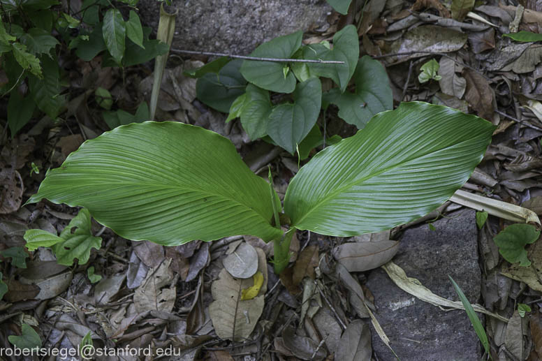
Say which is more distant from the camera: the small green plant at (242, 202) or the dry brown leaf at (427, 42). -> The dry brown leaf.
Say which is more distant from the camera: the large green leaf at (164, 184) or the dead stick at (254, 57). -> The dead stick.
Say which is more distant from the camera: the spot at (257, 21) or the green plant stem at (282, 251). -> The spot at (257, 21).
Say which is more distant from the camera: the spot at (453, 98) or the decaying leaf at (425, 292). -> The spot at (453, 98).
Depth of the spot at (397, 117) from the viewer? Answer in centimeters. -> 48.7 cm.
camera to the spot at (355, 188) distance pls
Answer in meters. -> 0.484 m.
